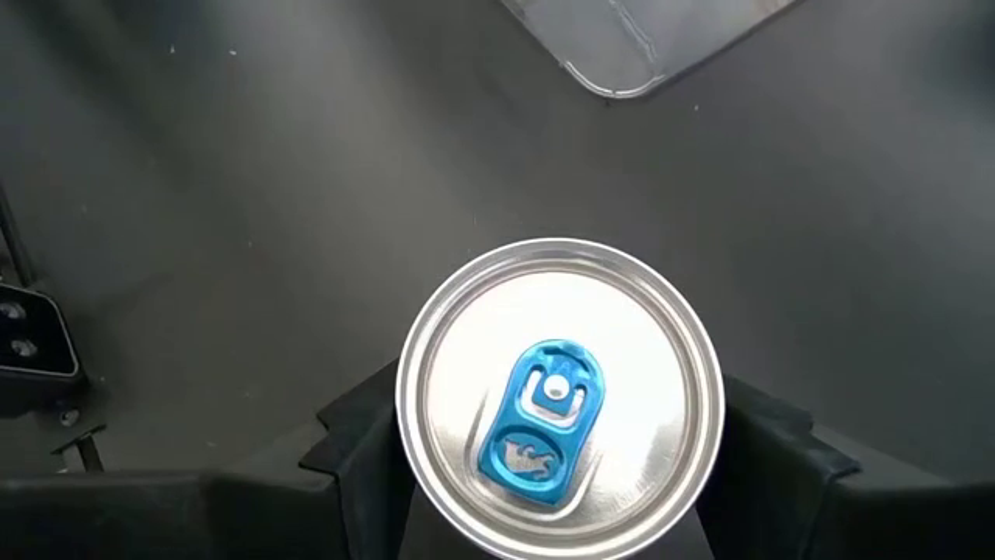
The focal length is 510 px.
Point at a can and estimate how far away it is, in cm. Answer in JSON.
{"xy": [562, 399], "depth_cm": 7.5}
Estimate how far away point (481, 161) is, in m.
0.26
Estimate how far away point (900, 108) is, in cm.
27.1
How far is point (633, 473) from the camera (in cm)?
7.3
